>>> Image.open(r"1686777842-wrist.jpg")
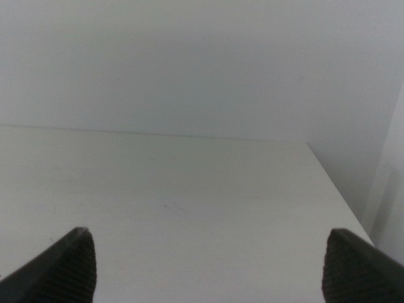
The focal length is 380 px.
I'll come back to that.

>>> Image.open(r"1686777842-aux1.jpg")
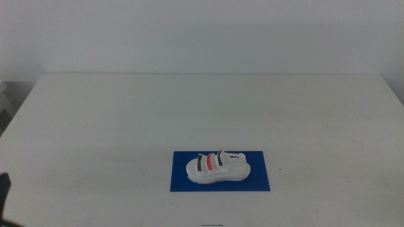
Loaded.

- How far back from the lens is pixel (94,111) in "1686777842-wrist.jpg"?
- about 64.8 cm
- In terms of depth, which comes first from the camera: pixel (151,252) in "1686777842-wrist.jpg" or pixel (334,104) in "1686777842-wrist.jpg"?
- pixel (151,252) in "1686777842-wrist.jpg"
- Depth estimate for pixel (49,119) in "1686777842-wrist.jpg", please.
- about 65.2 cm
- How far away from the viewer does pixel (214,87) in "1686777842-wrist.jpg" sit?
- about 64.0 cm
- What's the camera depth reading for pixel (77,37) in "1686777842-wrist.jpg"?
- about 59.8 cm
